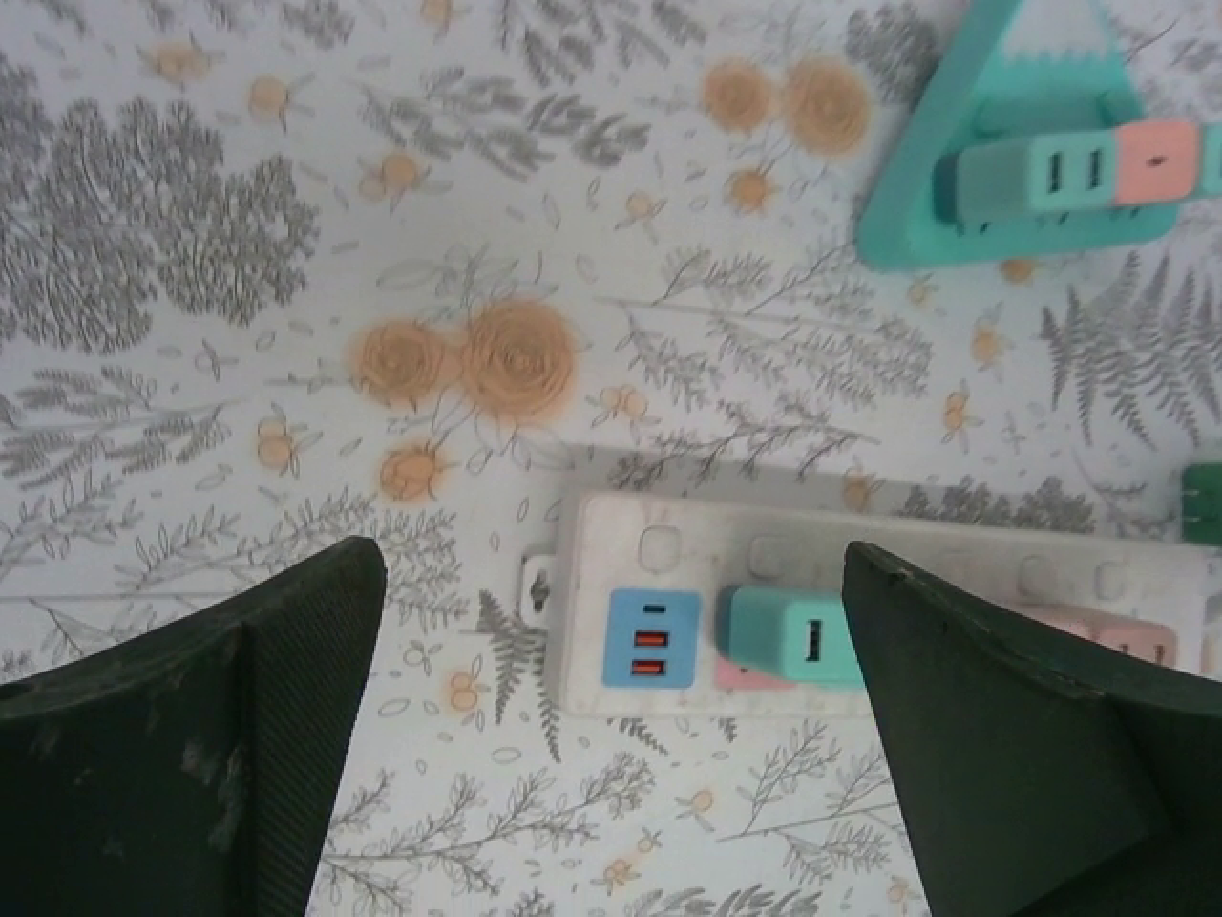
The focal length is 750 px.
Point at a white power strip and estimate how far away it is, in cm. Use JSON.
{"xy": [621, 539], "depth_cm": 25.7}
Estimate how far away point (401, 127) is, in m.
0.27
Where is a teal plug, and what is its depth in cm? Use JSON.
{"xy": [787, 635], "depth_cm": 22.2}
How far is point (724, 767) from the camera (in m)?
0.30
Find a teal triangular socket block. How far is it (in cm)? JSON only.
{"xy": [1028, 67], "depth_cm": 29.2}
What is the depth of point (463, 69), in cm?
27.1
